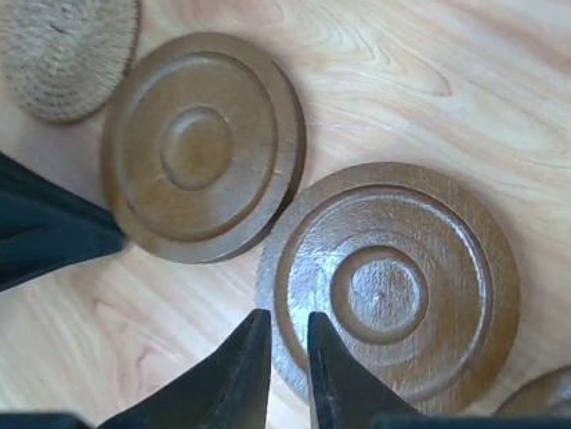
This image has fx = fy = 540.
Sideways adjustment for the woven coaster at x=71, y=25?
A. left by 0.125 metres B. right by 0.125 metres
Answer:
A
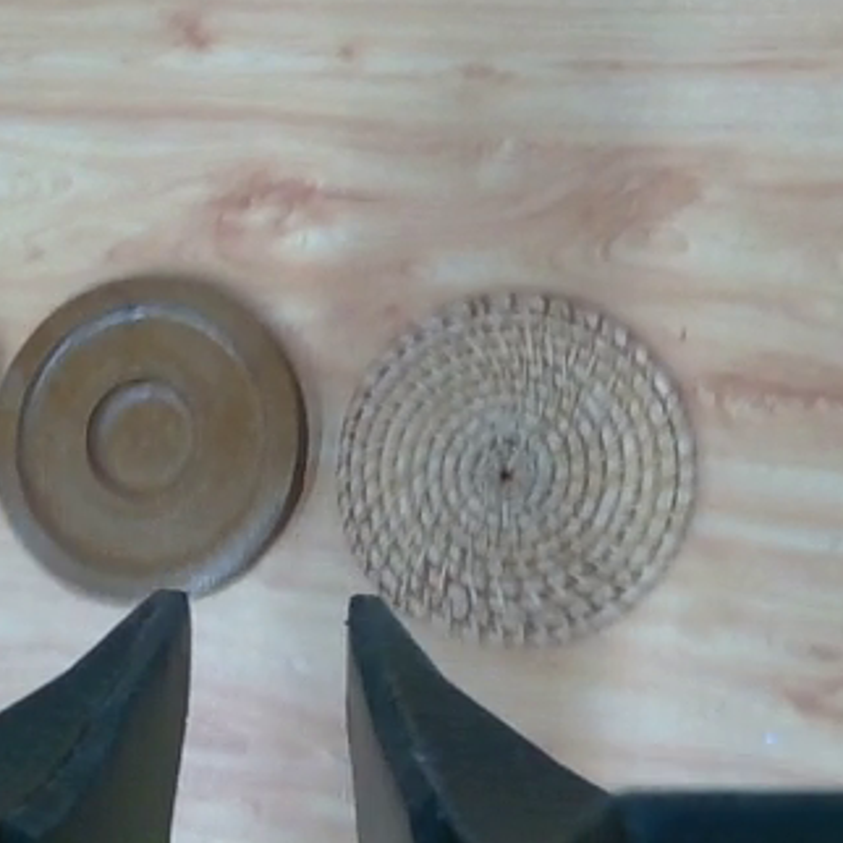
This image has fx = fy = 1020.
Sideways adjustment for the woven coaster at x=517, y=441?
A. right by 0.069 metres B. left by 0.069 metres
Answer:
A
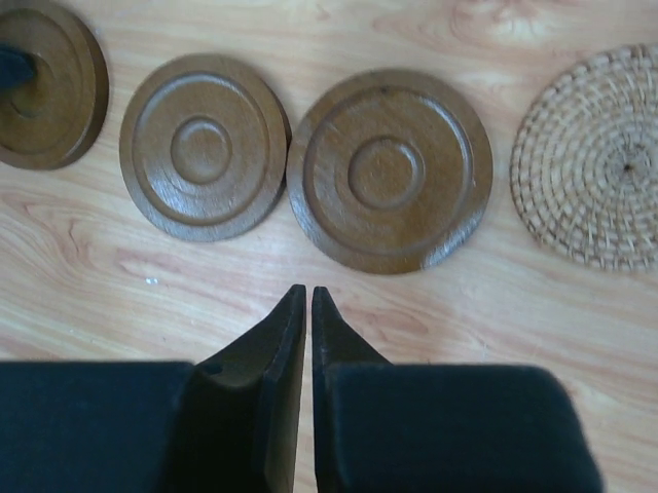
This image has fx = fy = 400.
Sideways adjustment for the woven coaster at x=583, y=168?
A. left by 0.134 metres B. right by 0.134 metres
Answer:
B
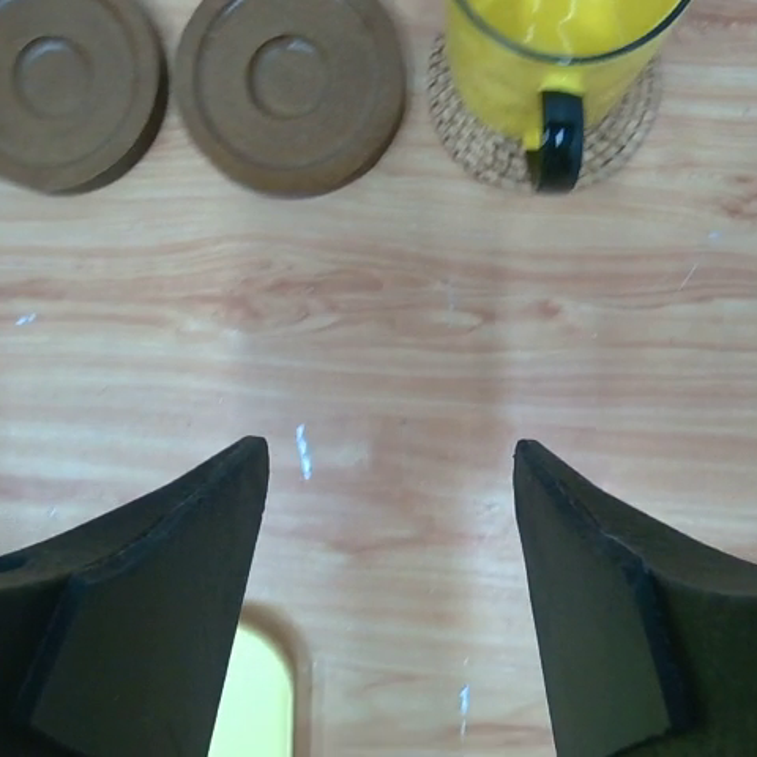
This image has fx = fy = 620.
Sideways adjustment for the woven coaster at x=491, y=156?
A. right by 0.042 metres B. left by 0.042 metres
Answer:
A
